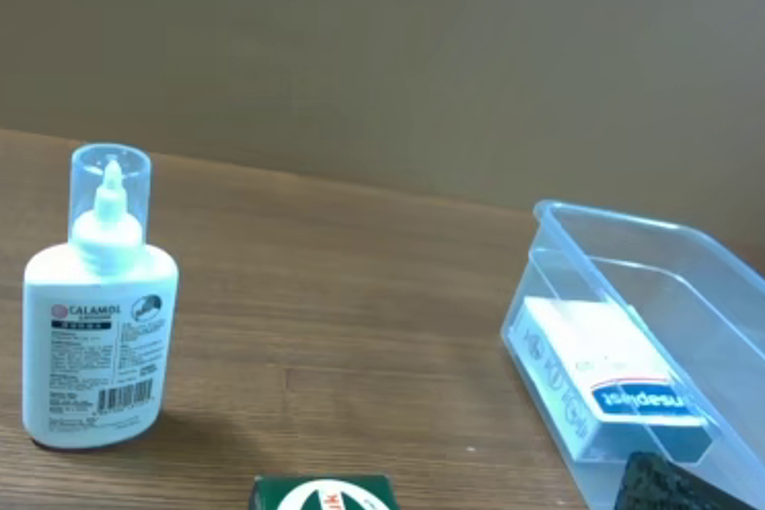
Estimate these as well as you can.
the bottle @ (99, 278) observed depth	26.2 centimetres
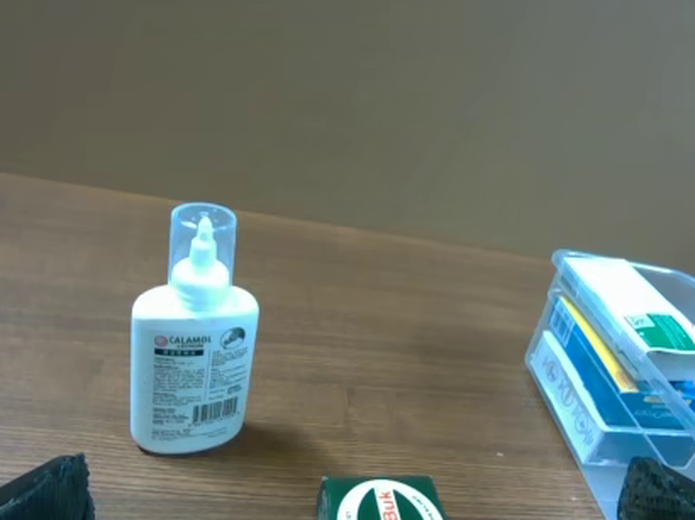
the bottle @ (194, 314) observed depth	26.3 centimetres
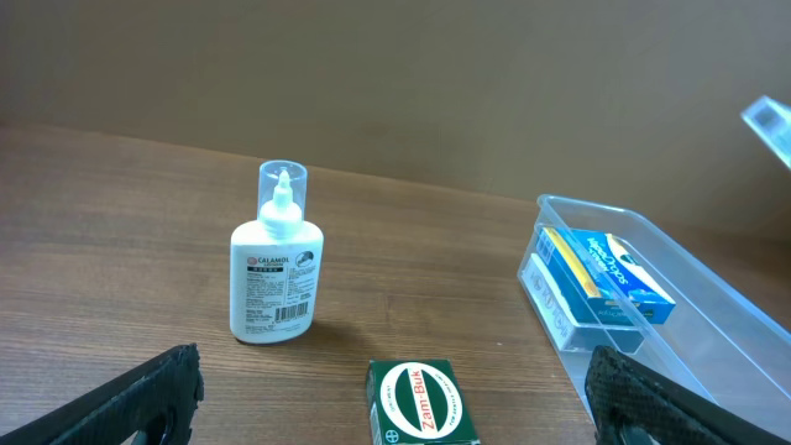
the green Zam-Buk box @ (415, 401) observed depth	26.3 centimetres
